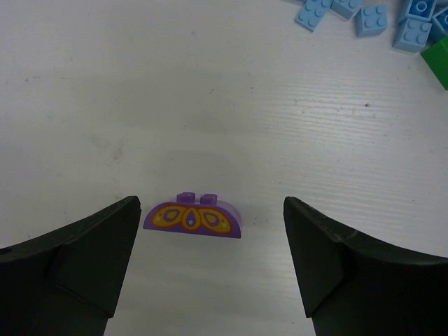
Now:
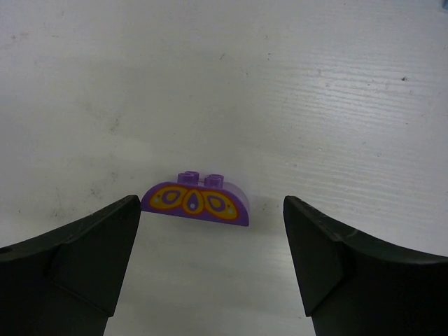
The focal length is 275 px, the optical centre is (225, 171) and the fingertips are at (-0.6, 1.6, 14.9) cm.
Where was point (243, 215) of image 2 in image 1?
[236, 229]
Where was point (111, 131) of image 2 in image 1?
[115, 159]
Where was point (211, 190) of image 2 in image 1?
[206, 207]
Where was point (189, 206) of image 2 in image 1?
[187, 223]
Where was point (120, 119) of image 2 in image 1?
[123, 148]
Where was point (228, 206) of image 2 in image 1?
[222, 221]
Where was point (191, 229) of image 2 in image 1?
[189, 245]
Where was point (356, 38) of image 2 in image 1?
[324, 72]
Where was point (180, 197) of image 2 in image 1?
[179, 214]
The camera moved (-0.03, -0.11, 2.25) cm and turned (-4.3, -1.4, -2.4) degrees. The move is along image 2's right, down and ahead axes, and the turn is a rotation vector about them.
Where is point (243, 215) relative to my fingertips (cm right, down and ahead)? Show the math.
In image 1: (236, 229)
Lens distortion: small
Corrected for the turn = (236, 229) rotated by (4.3, 1.4, 2.4) degrees = (241, 208)
Parallax in y = 208 − 215 = -7 px, too small to triangulate
Estimated depth ≈ 14.8 cm
Right of the camera = (x − centre x) × depth / focal length = (243 − 225) × 14.8 / 275 = 1.0 cm
Down from the camera = (y − centre y) × depth / focal length = (215 − 171) × 14.8 / 275 = 2.4 cm
From the fingertips = (right, down, depth) − fingertips = (1.0, 2.4, 14.8) − (-0.6, 1.6, 14.9) = (1.6, 0.8, -0.1) cm
Between the fingers? yes
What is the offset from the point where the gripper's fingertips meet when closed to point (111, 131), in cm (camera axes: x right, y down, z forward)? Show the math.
In image 1: (115, 159)
Lens distortion: small
Corrected for the turn = (115, 159) rotated by (4.3, 1.4, 2.4) degrees = (123, 134)
Parallax in x = 123 − 111 = 12 px
Pixels from centre = 123 − 225 = -102 px
Depth = (focal length × move right − pixels from centre × move ahead) / parallax = (275 × (-0.03) − (-102) × 2.25) / 12 = (-8.25 − (-229.5)) / 12 = 221.25 / 12 = 18.4 cm
Right of the camera = (x − centre x) × depth / focal length = (111 − 225) × 18.4 / 275 = -7.6 cm
Down from the camera = (y − centre y) × depth / focal length = (131 − 171) × 18.4 / 275 = -2.7 cm
From the fingertips = (right, down, depth) − fingertips = (-7.6, -2.7, 18.4) − (-0.6, 1.6, 14.9) = (-7.0, -4.3, 3.5) cm
Between the fingers? no
